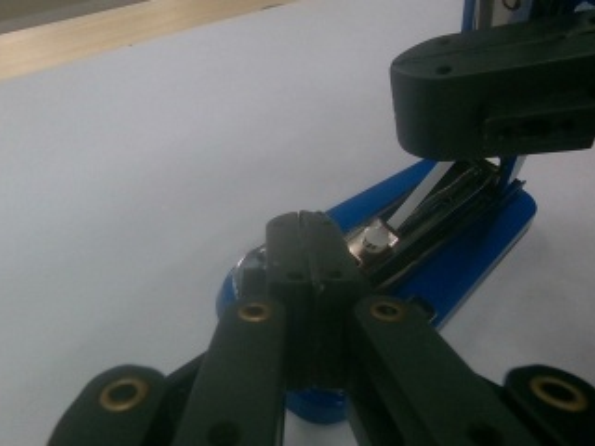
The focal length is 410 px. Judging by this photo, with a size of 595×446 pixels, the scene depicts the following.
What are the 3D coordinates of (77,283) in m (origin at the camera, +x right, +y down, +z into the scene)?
(-0.076, 0.021, 0.133)

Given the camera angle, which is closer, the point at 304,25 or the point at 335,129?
the point at 335,129

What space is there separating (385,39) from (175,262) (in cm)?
22.1

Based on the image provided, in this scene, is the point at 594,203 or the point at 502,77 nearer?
the point at 502,77

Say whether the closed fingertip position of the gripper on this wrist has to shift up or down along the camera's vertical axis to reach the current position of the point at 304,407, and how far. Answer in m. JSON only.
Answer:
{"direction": "down", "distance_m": 0.044}

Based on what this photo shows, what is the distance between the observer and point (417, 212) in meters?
0.137

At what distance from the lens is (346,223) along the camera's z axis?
0.153 m

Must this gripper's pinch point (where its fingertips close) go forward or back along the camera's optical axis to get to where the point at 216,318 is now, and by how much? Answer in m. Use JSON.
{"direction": "forward", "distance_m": 0.018}

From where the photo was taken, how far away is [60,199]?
0.507 feet

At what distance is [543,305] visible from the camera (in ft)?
0.512

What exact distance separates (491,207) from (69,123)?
0.189m

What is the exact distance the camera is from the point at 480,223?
0.158 meters

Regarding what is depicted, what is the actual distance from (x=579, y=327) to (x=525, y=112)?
0.106m

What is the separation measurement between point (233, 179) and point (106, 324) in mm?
80

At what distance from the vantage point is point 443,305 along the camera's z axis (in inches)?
5.39

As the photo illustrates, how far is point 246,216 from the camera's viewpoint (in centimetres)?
16.3

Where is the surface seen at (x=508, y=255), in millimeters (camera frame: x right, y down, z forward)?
(84, 13, 169)

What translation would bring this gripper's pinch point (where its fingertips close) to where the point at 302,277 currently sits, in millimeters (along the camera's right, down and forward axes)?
(2, 1, -48)

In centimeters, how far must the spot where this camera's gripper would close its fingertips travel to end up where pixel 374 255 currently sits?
2.3

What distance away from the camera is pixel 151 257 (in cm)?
14.4

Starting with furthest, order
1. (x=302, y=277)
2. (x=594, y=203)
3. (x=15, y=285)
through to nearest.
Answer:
(x=594, y=203), (x=15, y=285), (x=302, y=277)

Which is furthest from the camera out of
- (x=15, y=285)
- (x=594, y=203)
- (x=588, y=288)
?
(x=594, y=203)

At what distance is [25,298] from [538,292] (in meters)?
0.184

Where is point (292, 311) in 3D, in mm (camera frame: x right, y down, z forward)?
(-1, 14, 65)

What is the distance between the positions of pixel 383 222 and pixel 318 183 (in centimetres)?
6.1

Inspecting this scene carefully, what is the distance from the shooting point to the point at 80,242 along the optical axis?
143 millimetres

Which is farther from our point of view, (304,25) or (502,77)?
(304,25)
